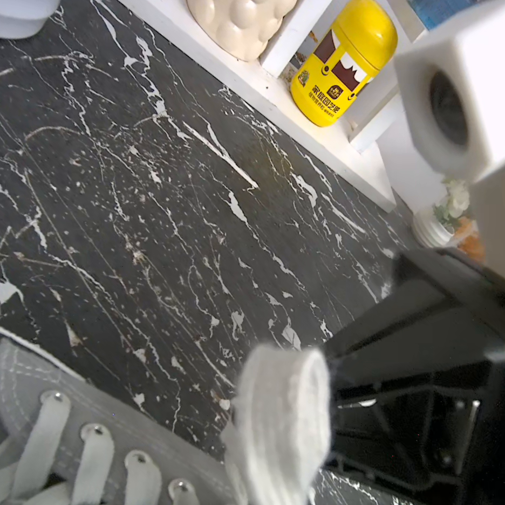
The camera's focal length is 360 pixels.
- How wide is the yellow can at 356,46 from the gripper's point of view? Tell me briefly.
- Around 66mm, I'd say.
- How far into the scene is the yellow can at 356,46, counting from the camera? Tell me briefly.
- 380mm from the camera.
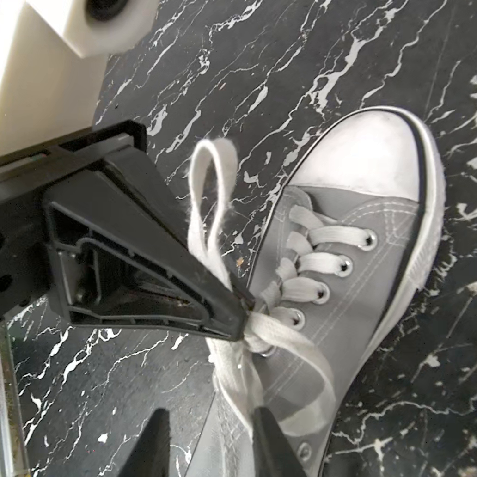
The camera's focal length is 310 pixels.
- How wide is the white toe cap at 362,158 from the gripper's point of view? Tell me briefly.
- Around 53mm, I'd say.
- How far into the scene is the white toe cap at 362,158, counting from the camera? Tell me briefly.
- 160mm from the camera.
